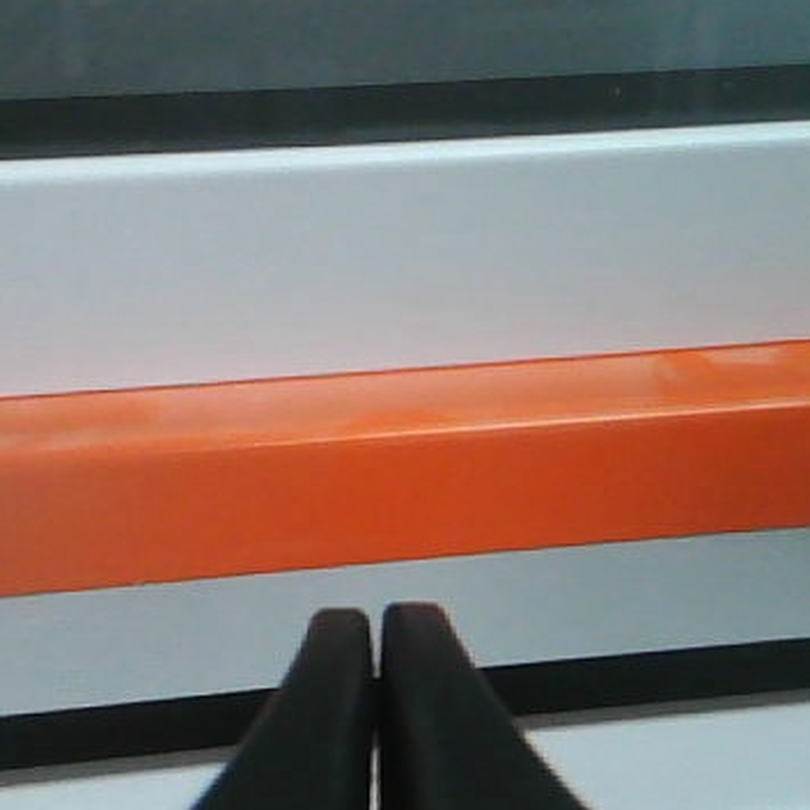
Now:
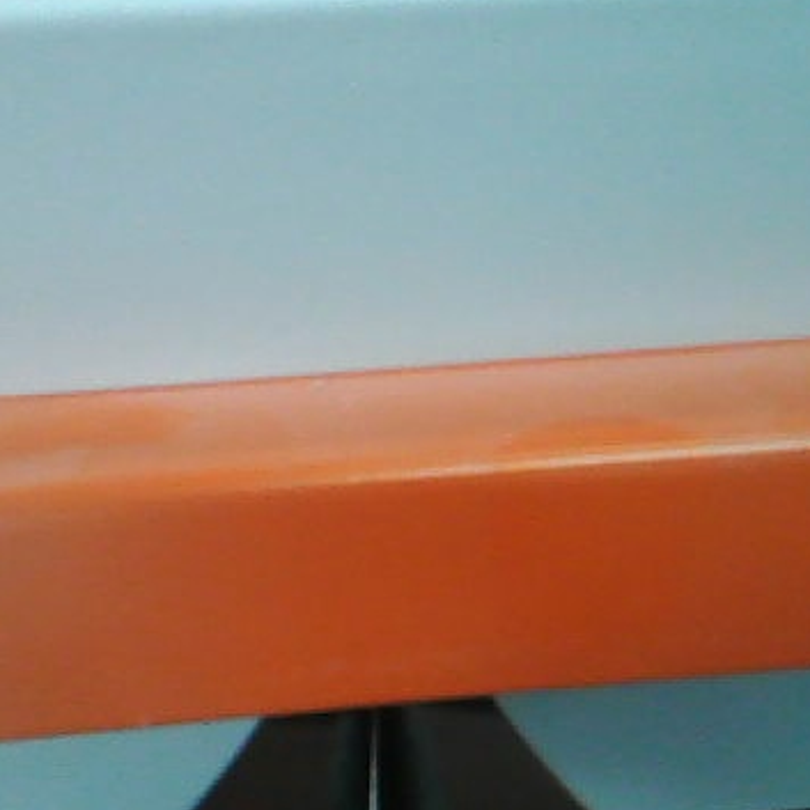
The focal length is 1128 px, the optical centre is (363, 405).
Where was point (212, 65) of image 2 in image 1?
[180, 197]
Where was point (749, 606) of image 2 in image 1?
[489, 516]
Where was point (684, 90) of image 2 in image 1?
[466, 210]
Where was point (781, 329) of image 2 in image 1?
[533, 352]
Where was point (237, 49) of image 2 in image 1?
[195, 188]
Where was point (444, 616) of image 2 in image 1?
[313, 520]
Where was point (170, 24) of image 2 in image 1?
[156, 174]
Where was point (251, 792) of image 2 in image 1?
on the gripper
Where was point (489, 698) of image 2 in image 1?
on the gripper
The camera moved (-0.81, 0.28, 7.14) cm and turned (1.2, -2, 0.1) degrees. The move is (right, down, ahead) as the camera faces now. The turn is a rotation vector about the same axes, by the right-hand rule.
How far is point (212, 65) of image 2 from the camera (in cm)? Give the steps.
Match in image 1: (180, 197)
Lens distortion: small
With the camera's turn undone = (180, 197) rotated by (-1.2, 2, -0.1) degrees = (220, 223)
Shift in y = 223 - 65 = 158 px
Pixels from centre = 223 - 405 = -182 px
Depth = (focal length * move down - pixels from centre * move ahead) / shift = (1128 * 0.28 - (-182) * 7.14) / 158 = (315.84 - (-1299.48)) / 158 = 1615.32 / 158 = 10.2 cm
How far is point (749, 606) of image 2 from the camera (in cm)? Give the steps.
Match in image 1: (489, 516)
Lens distortion: small
With the camera's turn undone = (489, 516) rotated by (-1.2, 2, -0.1) degrees = (530, 540)
Shift in x = 530 - 749 = -219 px
Pixels from centre = 530 - 363 = 167 px
Depth = (focal length * move right - pixels from centre * move ahead) / shift = (1128 * (-0.81) - 167 * 7.14) / (-219) = (-913.68 - 1192.38) / (-219) = -2106.06 / (-219) = 9.6 cm
